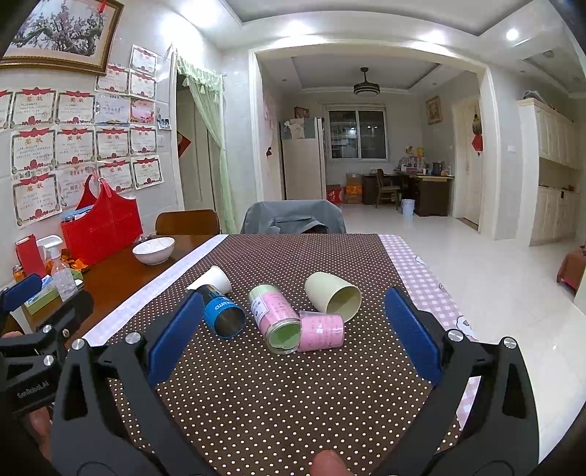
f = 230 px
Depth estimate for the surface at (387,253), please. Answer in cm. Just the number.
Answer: 64.6
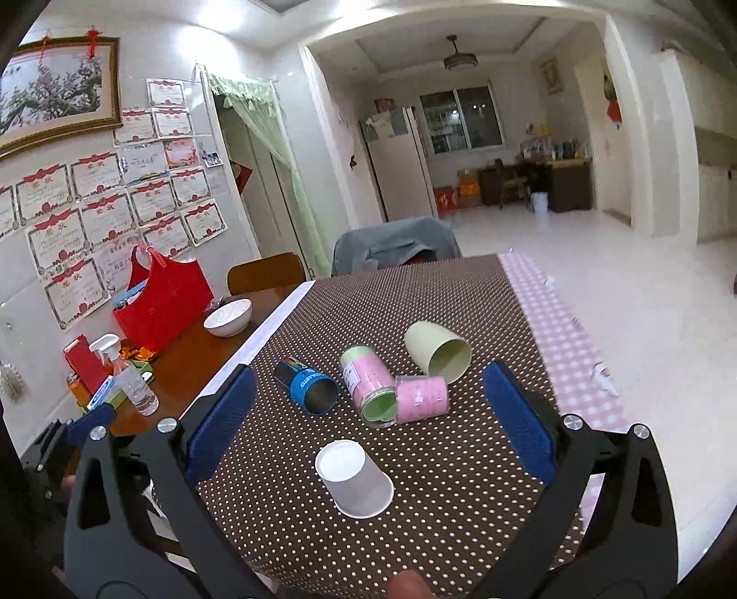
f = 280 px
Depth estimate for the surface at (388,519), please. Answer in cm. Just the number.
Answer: 23.3
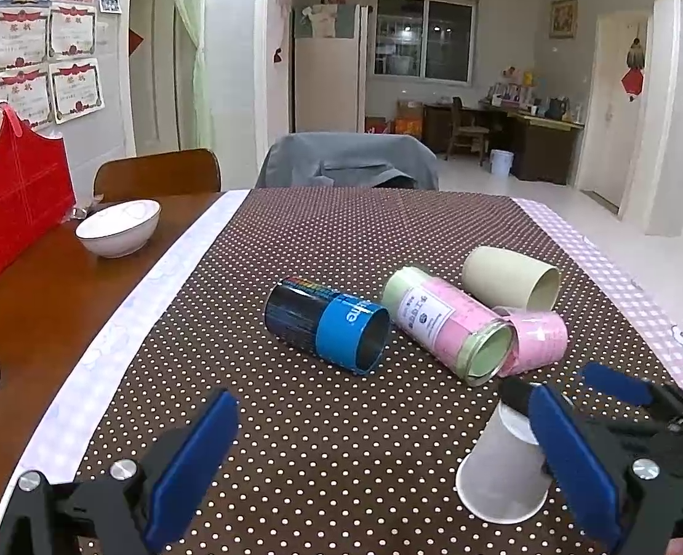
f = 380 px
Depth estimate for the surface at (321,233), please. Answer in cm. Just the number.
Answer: 62.6
